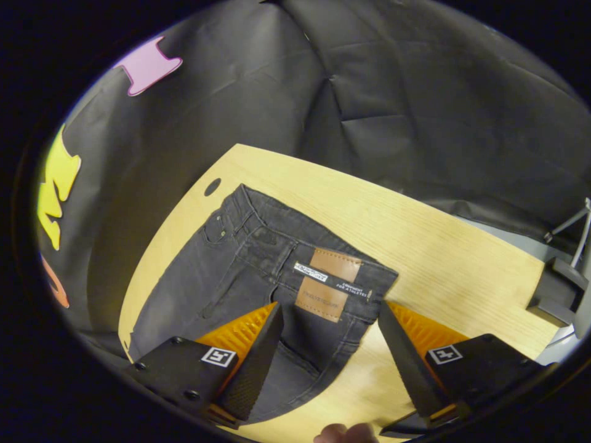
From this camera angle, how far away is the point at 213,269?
25.1cm

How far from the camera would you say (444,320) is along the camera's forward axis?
100 mm

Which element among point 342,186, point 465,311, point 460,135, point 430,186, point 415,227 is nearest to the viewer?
point 465,311

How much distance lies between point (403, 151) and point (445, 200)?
29.3 cm

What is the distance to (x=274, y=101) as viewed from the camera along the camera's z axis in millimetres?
526

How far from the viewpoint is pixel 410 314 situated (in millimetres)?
100

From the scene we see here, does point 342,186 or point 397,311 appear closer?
point 397,311

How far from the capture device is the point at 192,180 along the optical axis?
1.754 feet

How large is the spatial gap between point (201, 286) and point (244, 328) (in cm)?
17.9

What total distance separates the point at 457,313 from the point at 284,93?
71.7 cm

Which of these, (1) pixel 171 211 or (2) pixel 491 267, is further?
(1) pixel 171 211

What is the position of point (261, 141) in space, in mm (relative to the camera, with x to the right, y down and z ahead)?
(-119, -290, 590)

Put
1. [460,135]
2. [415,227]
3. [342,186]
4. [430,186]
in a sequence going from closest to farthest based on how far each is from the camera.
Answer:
[415,227]
[342,186]
[460,135]
[430,186]

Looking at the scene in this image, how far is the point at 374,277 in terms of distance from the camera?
128 millimetres

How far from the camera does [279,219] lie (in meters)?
0.231

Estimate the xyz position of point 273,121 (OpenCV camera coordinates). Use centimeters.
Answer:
(-8.4, -36.6, 56.7)

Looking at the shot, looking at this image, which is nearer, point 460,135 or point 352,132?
point 460,135

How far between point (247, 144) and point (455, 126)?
0.631 metres

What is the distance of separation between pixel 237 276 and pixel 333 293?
0.380 feet

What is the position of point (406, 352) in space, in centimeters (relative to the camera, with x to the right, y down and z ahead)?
(5.1, 7.5, 6.6)

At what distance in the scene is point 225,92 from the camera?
1.453 ft

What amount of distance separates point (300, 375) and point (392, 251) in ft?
0.492

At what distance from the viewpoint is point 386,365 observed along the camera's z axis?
0.326ft
